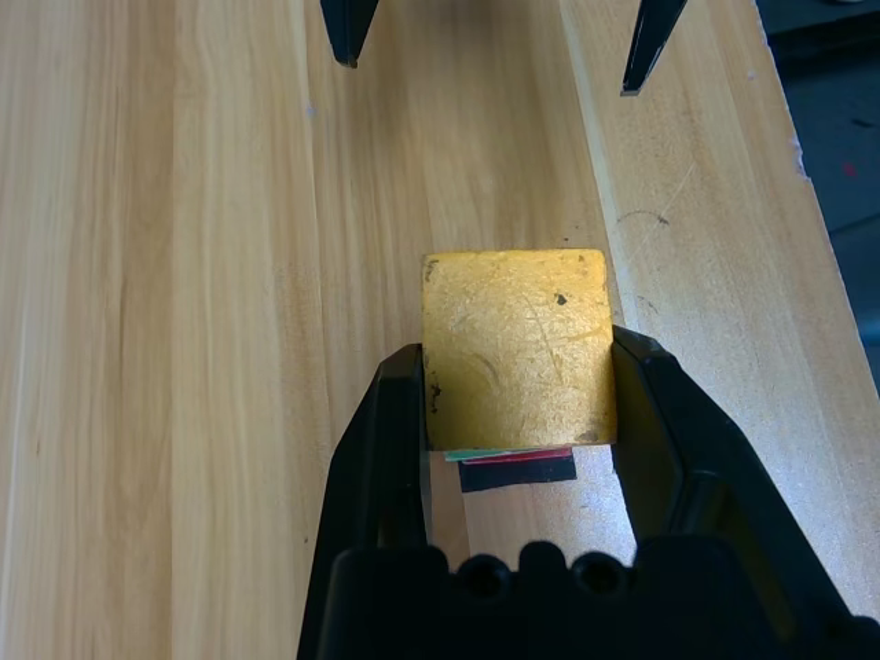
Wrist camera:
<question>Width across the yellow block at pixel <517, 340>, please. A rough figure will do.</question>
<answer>Approximately 4 centimetres</answer>
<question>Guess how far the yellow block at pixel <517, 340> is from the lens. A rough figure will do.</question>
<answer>Approximately 11 centimetres</answer>
